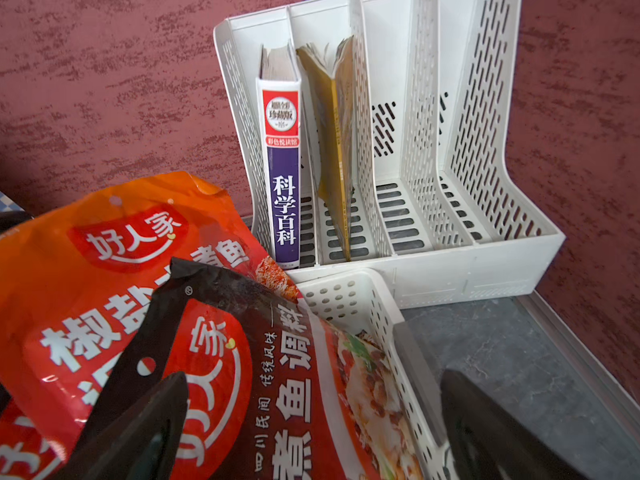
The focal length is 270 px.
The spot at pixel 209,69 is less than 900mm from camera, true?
Yes.
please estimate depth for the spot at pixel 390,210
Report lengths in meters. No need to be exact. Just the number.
0.46
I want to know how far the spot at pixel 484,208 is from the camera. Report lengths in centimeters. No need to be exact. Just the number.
39
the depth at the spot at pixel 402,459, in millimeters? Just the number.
205
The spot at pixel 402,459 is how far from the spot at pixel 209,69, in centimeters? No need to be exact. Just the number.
47
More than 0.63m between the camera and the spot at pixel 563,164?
No.
